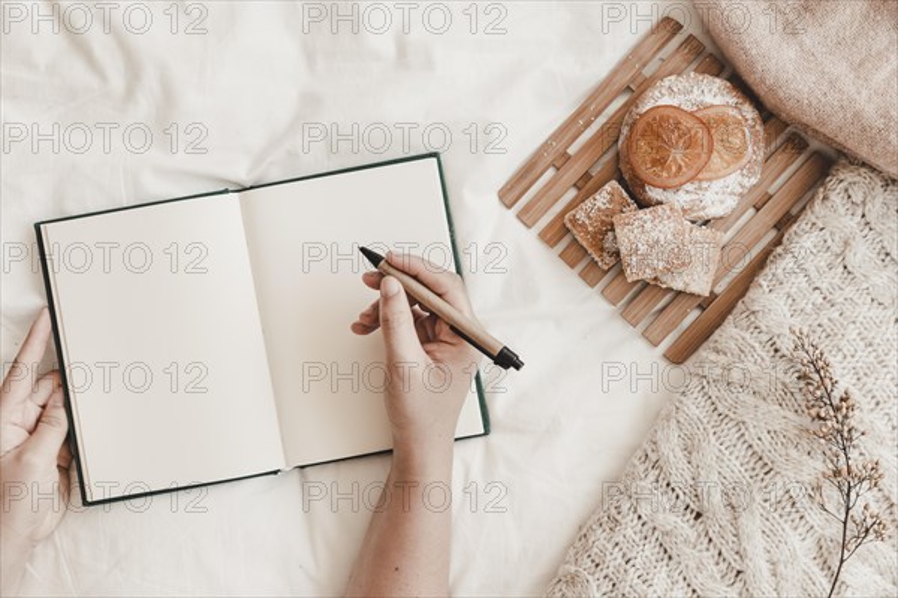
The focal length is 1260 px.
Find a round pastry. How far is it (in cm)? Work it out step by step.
Pixel: (692, 145)
Edges: (618, 145), (764, 145)
Apparent size = 764 - 618 = 146 px
True size ≈ 10.4 cm
Distance = focal length · true size / apparent size = 1260 · 10.4 / 146 = 89.8 cm
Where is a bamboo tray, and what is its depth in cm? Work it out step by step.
Pixel: (603, 168)
Edges: (567, 117), (753, 275)
Apparent size = √((753 - 567)² + (275 - 117)²) = 244 px
True size ≈ 18.1 cm
Distance = focal length · true size / apparent size = 1260 · 18.1 / 244 = 93.5 cm
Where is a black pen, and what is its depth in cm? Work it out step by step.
Pixel: (448, 314)
Edges: (359, 247), (520, 368)
Apparent size = √((520 - 359)² + (368 - 247)²) = 201 px
True size ≈ 13.5 cm
Distance = focal length · true size / apparent size = 1260 · 13.5 / 201 = 84.6 cm
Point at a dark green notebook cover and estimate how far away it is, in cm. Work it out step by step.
Pixel: (214, 193)
Edges: (62, 373), (452, 233)
Apparent size = √((452 - 62)² + (373 - 233)²) = 414 px
True size ≈ 30.3 cm
Distance = focal length · true size / apparent size = 1260 · 30.3 / 414 = 92.2 cm
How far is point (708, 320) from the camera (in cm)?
93.1
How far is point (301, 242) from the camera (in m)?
0.92
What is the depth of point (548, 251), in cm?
93.6
